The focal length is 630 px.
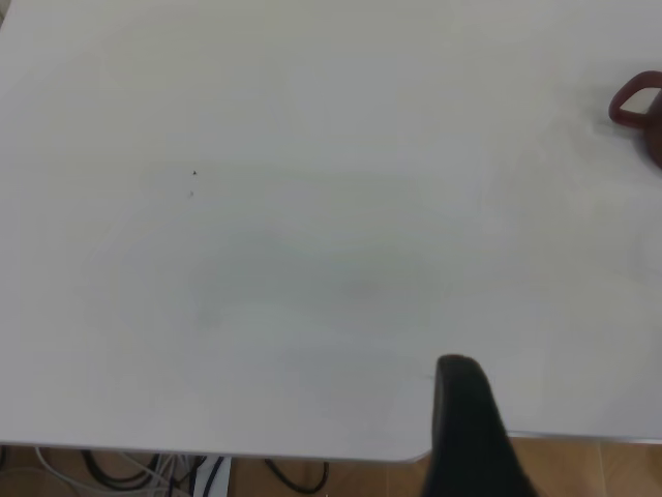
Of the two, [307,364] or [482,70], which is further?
[482,70]

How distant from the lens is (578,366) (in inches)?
18.91

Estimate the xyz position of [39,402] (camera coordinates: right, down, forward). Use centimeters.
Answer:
(-22.0, 10.8, 47.3)

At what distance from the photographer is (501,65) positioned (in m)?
0.61

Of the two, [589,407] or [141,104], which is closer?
[589,407]

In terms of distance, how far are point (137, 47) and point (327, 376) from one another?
14.91 inches

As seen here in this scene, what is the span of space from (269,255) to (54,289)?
0.568ft

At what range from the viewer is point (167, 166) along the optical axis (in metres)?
0.56

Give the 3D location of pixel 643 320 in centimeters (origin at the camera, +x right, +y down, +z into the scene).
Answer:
(23.7, 5.0, 49.6)

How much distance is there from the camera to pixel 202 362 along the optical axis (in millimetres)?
484

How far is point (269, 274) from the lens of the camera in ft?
1.69

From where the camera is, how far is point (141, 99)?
1.953 feet

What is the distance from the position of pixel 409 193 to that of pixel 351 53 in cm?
16.6

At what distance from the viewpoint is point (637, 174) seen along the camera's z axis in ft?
1.81

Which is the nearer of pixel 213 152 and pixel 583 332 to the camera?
pixel 583 332

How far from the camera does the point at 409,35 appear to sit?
62.6 centimetres

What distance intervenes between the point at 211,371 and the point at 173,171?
0.19m

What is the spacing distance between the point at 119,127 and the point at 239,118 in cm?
10.9

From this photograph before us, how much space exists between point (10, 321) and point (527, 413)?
40.0cm

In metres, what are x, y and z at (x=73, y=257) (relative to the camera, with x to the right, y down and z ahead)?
(-0.217, 0.001, 0.524)

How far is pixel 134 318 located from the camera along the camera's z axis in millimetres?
500
